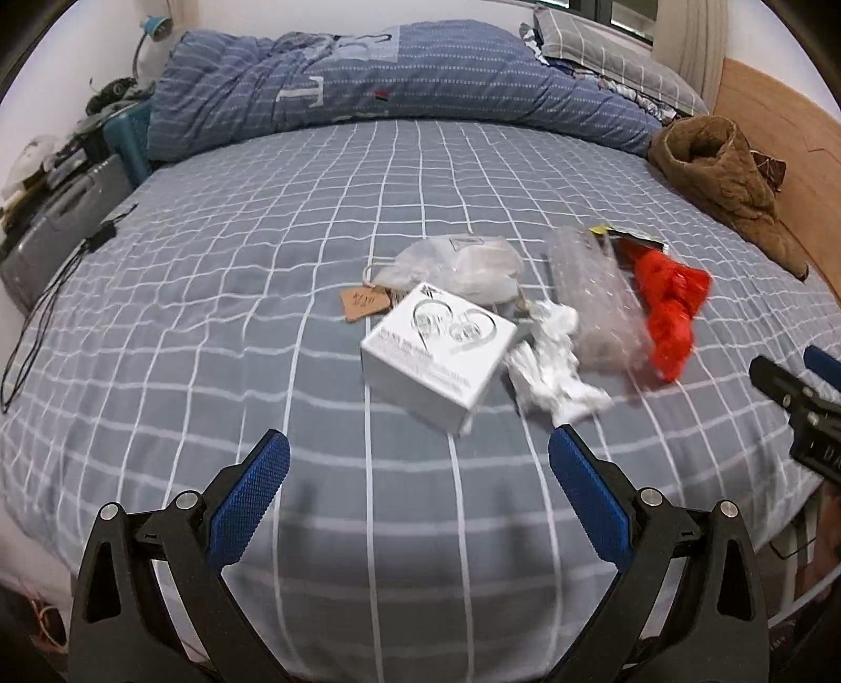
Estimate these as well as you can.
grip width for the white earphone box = 7 cm
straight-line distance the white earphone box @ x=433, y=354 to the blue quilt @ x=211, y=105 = 87 cm
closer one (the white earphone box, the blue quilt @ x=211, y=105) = the white earphone box
